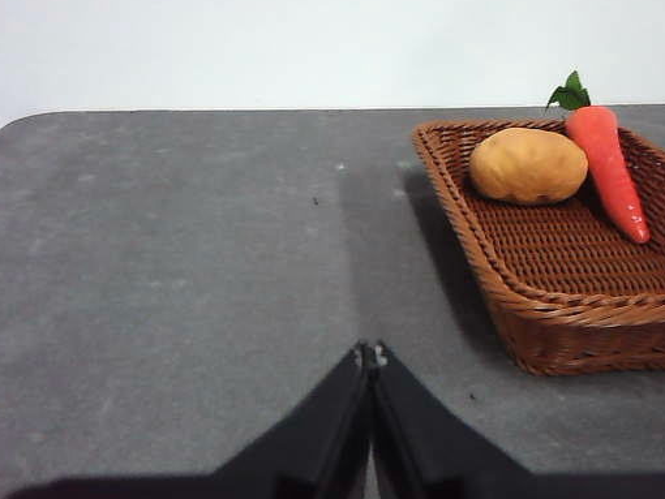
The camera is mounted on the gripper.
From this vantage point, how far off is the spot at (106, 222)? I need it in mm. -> roughly 484 millimeters
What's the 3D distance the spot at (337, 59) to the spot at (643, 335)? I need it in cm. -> roughly 54.9 centimeters
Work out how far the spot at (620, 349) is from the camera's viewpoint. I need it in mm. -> roughly 300 millimeters
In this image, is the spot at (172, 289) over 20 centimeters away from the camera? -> yep
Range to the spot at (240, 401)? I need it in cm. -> roughly 30.7 centimeters
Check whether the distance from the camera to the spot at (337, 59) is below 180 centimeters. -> yep
